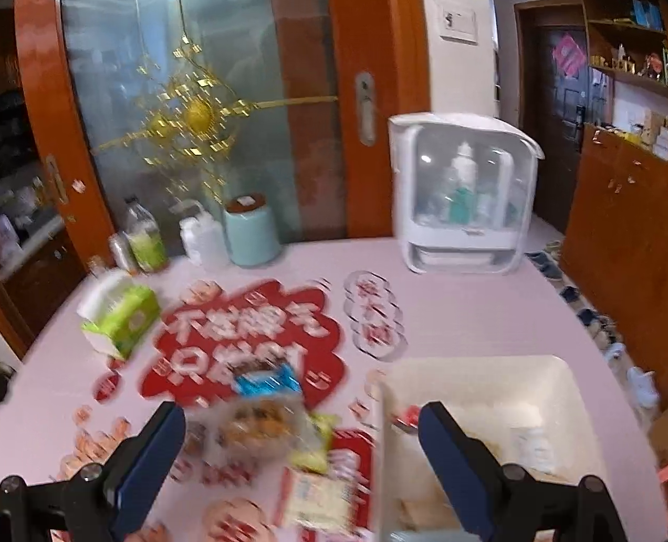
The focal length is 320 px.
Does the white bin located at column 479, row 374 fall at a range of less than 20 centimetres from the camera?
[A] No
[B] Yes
A
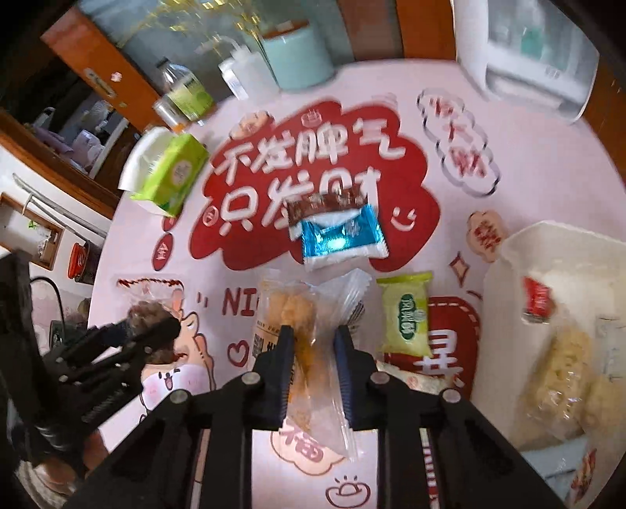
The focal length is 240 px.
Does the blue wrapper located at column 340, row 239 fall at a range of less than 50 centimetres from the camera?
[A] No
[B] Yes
B
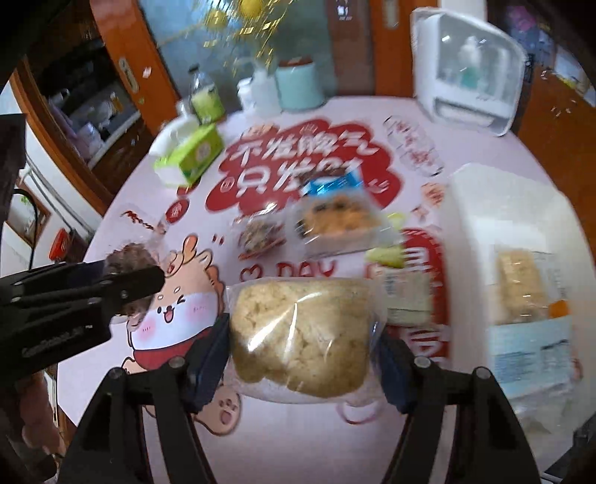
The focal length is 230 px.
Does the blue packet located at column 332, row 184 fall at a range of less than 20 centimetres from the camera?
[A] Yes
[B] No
B
